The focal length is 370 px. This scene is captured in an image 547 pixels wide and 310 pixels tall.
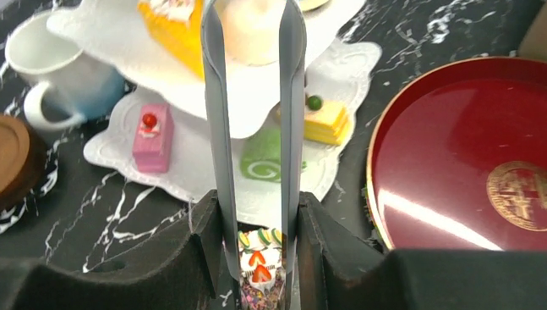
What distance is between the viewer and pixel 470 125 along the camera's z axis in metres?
0.375

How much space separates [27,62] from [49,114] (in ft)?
0.186

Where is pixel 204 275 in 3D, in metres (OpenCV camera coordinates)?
(-0.020, 0.035, 0.107)

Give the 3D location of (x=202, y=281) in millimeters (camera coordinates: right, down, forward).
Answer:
(-20, 36, 105)

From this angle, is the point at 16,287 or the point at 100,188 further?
the point at 100,188

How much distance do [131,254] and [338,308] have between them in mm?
49

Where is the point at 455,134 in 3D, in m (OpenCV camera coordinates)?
(0.187, -0.021, 0.372)

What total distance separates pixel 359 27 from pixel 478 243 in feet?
0.949

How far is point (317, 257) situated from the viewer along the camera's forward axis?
0.281 ft

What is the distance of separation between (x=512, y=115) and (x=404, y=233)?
0.182 meters

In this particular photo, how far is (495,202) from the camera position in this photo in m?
0.333

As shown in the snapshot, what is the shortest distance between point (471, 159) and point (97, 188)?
37.6 centimetres

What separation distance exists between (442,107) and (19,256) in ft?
1.470

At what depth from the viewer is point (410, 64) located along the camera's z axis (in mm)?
427

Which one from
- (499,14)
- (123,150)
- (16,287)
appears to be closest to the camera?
(16,287)

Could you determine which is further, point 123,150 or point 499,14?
point 499,14

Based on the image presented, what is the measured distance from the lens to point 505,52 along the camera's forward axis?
42.6cm

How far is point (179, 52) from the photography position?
0.261 m

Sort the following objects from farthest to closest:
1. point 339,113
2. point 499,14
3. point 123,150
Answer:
point 499,14 → point 123,150 → point 339,113

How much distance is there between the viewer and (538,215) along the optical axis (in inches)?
12.74

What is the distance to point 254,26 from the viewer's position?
25.1cm

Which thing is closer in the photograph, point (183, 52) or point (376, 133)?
point (183, 52)

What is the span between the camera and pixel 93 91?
385 millimetres
